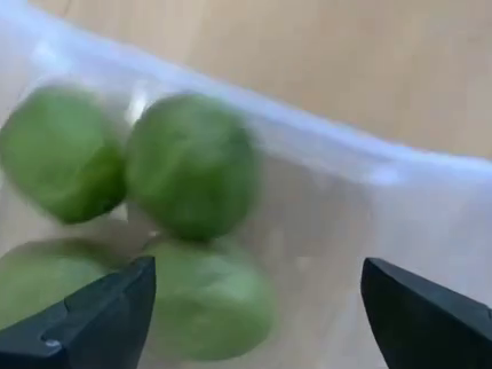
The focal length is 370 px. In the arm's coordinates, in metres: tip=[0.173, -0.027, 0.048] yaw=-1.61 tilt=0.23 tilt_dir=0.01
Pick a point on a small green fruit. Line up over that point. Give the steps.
Small green fruit: at (214, 299)
Where the gripper would land: (237, 236)
Gap right in the image ≈ -0.010 m
Gap up in the image ≈ -0.015 m
Image right, in the arm's axes = (cos(yaw), sin(yaw)) = (cos(-1.61), sin(-1.61)) = (-0.039, -0.999)
Image up, in the arm's axes = (-sin(yaw), cos(yaw)) = (0.999, -0.039)
Move = gap right · image right + gap up · image up = -0.010 · (-0.039, -0.999) + (-0.015) · (0.999, -0.039) = (-0.015, 0.011) m
Target = tip + move = (0.173, -0.027) + (-0.015, 0.011) = (0.158, -0.016) m
Length of the move = √((-0.015)² + 0.011²) = 0.019 m
Lined up before moving (within 0.02 m)? 0.019 < 0.02, so yes
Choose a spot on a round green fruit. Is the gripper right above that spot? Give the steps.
Round green fruit: at (191, 150)
Where the gripper would land: (237, 236)
Gap right in the image ≈ -0.017 m
Gap up in the image ≈ 0.037 m
Image right, in the arm's axes = (cos(yaw), sin(yaw)) = (cos(-1.61), sin(-1.61)) = (-0.039, -0.999)
Image up, in the arm's axes = (-sin(yaw), cos(yaw)) = (0.999, -0.039)
Move = gap right · image right + gap up · image up = -0.017 · (-0.039, -0.999) + 0.037 · (0.999, -0.039) = (0.038, 0.016) m
Target = tip + move = (0.173, -0.027) + (0.038, 0.016) = (0.211, -0.011) m
Length of the move = √(0.038² + 0.016²) = 0.041 m
Lined up (within 0.02 m)? 0.041 ≥ 0.02, so no
